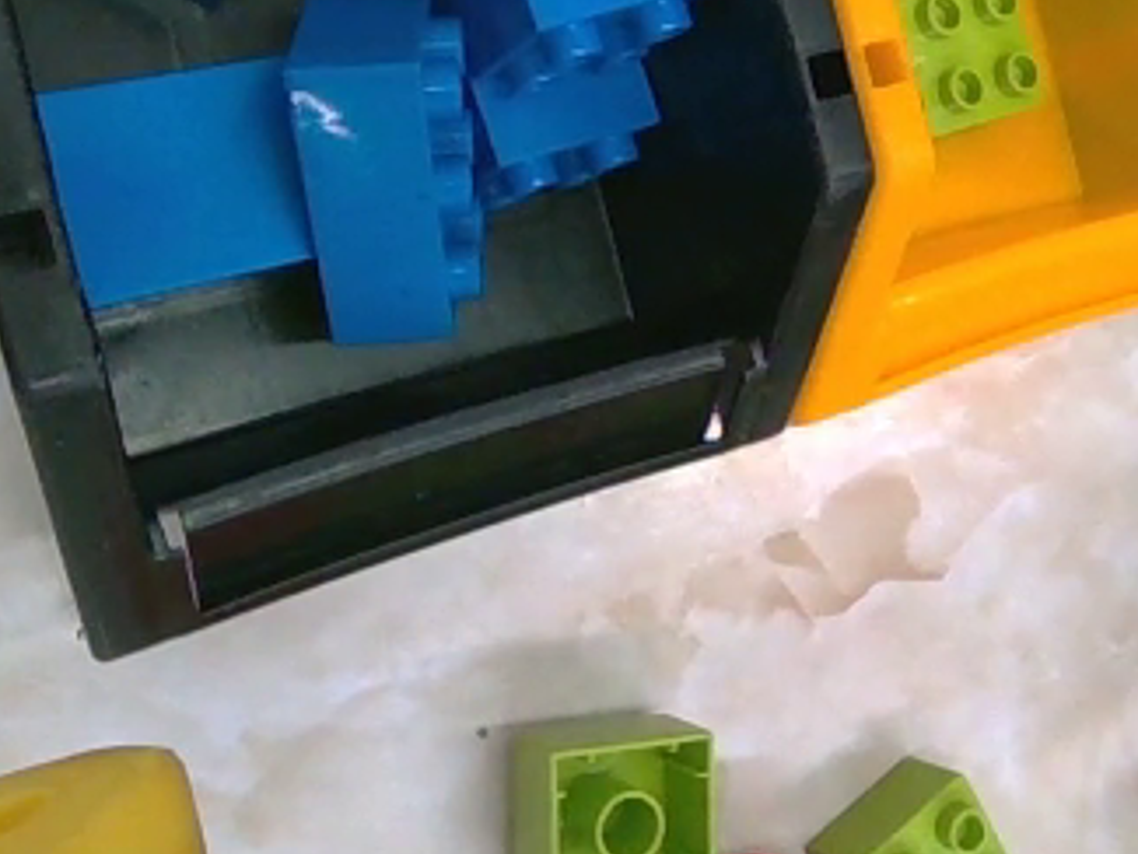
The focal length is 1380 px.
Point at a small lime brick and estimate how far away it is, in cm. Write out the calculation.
Position in the image: (607, 789)
Opposite edges: (512, 826), (712, 826)
Span in pixels = 712 - 512 = 200 px
Real span ≈ 3.6 cm
Depth = focal length × real span / span in pixels = 1380 × 3.6 / 200 = 24.8 cm
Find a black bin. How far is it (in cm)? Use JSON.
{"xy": [656, 376], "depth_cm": 21.6}
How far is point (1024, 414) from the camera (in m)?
0.319
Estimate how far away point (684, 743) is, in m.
0.252
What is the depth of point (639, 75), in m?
0.237
